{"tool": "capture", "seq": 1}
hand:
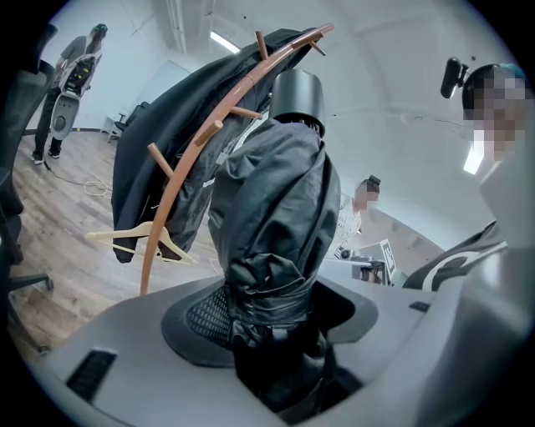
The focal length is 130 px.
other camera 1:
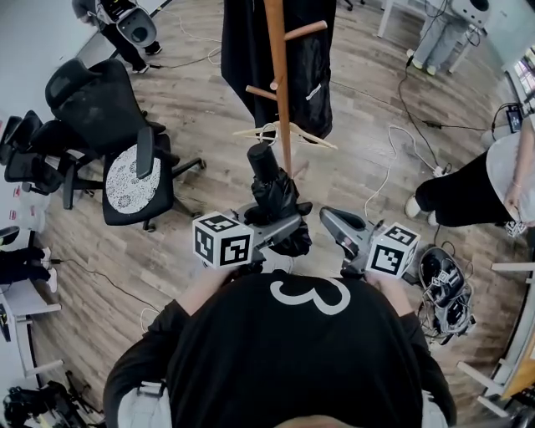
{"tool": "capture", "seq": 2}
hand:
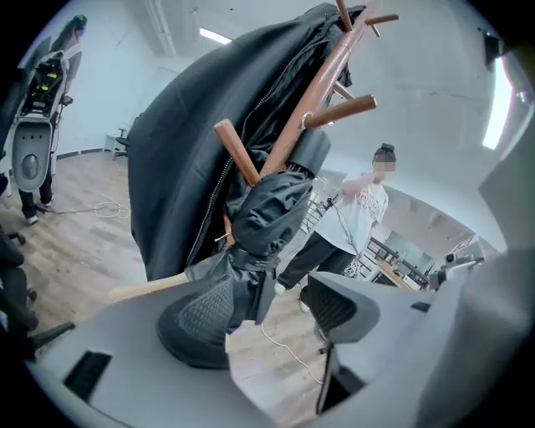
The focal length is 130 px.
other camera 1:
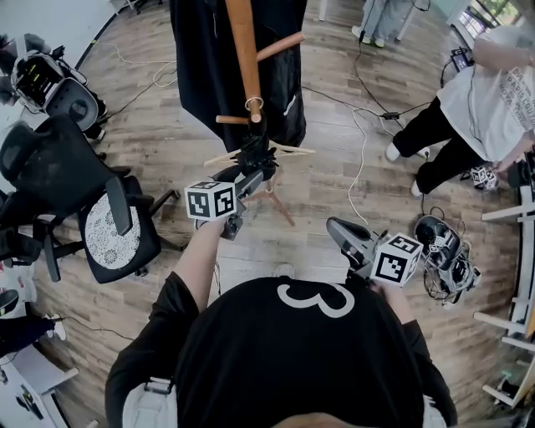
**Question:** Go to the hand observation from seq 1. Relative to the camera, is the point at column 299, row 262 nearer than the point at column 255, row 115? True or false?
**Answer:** true

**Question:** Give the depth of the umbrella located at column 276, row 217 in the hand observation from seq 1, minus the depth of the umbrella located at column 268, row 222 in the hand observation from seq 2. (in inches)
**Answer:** -1.8 inches

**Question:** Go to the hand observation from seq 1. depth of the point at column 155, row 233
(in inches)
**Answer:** roughly 11.3 inches

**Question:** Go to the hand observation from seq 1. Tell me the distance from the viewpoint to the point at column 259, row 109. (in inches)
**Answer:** roughly 13.2 inches

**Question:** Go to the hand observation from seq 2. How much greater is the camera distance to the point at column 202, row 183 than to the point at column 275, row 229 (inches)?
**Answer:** roughly 1.8 inches

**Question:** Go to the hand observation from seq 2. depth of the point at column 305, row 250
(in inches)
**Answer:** roughly 42.5 inches

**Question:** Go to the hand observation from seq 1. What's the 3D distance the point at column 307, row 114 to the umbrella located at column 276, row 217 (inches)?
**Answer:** roughly 3.5 inches

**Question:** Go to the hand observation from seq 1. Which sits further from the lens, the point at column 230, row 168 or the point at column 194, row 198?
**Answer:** the point at column 194, row 198

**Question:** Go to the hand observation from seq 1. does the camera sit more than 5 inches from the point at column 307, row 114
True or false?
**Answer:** false

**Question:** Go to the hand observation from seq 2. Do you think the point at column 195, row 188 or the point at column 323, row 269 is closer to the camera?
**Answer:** the point at column 195, row 188

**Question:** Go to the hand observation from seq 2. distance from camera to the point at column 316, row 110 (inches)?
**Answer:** roughly 5.3 inches

